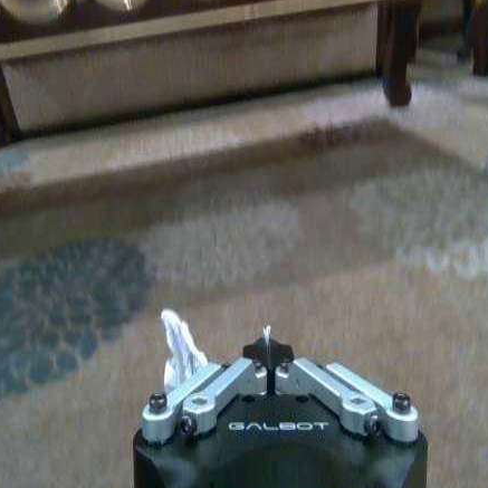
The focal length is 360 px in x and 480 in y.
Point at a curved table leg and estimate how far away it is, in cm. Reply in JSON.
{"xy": [402, 30], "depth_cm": 123.8}
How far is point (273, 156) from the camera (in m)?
1.066
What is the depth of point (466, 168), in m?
0.841
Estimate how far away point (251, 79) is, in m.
1.641
